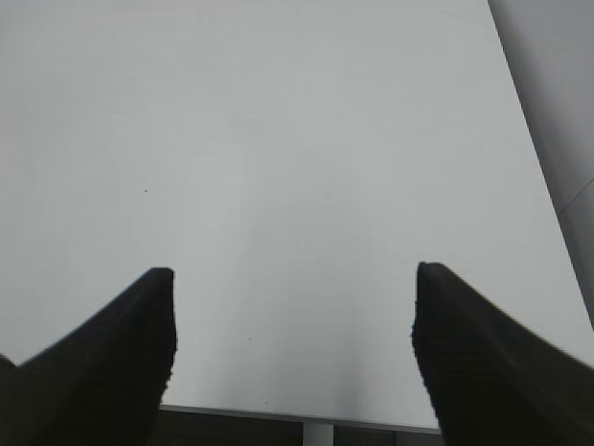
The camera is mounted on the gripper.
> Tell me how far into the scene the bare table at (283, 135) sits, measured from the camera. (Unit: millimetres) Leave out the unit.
445
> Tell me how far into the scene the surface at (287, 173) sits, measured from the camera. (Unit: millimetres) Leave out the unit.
421
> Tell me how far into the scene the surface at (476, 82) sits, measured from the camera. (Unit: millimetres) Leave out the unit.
526
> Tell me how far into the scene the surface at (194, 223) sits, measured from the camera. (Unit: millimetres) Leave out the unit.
381
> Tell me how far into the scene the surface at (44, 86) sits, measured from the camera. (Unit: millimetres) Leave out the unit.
440
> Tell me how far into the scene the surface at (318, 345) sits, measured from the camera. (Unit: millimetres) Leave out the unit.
340
